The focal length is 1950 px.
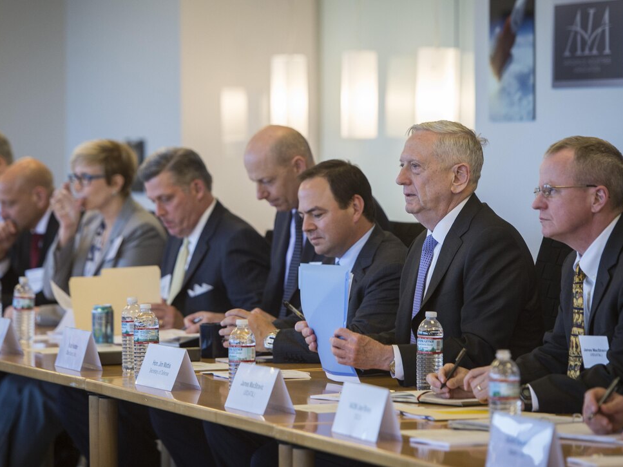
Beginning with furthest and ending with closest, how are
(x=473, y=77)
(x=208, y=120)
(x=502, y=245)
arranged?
(x=208, y=120)
(x=473, y=77)
(x=502, y=245)

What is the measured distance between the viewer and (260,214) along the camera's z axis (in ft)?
40.6

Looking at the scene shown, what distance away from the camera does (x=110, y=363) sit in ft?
23.1

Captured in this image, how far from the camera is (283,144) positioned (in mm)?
8709

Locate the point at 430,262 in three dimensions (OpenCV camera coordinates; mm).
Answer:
(373, 91, 6146)

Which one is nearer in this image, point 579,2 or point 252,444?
point 252,444

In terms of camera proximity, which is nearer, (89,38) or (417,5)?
(417,5)

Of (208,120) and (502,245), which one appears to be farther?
(208,120)

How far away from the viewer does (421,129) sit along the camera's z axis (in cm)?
627

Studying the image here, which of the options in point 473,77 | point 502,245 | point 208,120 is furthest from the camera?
point 208,120

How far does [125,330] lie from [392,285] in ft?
3.06

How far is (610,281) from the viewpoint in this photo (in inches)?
197

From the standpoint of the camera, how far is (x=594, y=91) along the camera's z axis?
25.5ft

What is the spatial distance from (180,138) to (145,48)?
94cm

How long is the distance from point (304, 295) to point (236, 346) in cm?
30

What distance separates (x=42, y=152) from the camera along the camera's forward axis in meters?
15.1

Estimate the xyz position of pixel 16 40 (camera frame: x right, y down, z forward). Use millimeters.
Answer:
(-2271, -1483, 15003)

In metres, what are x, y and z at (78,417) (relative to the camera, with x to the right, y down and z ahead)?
(-0.92, 0.72, 7.67)

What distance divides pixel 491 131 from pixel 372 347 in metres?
3.03

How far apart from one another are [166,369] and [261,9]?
6.41 metres

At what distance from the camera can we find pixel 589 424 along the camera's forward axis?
4398 mm

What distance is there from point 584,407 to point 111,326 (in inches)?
144

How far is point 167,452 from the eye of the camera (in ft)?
25.8
